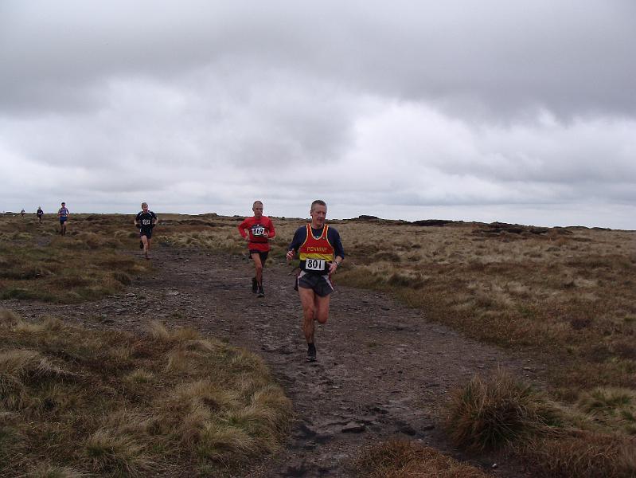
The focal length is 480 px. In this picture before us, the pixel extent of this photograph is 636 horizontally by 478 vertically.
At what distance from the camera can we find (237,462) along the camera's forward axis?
4.21 m

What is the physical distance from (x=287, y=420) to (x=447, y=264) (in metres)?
17.5

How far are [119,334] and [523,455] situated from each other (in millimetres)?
5879

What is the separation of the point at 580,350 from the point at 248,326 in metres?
6.23

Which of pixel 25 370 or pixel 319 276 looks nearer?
pixel 25 370

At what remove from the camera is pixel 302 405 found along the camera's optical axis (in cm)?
579

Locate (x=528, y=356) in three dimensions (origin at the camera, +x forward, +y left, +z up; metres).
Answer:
(8.48, -3.73, -2.08)

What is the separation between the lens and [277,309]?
1180 centimetres

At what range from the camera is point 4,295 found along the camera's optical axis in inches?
417

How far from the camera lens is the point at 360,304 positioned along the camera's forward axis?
43.0 ft

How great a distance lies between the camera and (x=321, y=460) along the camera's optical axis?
4441 millimetres

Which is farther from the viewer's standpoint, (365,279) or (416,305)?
(365,279)

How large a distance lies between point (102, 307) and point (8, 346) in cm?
495

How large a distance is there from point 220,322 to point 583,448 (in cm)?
734

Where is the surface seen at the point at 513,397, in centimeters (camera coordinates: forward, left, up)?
(487, -199, -162)

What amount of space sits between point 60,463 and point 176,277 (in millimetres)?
13006

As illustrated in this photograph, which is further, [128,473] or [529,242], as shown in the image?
[529,242]

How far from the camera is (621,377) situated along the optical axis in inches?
273

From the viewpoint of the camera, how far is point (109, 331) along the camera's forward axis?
7.63m

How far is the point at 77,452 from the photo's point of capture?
3.78m

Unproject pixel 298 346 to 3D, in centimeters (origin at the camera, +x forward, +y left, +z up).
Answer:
(851, 35, -191)

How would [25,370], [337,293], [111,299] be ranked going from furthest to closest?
[337,293]
[111,299]
[25,370]

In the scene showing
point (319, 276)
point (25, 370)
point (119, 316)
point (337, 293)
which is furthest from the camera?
point (337, 293)
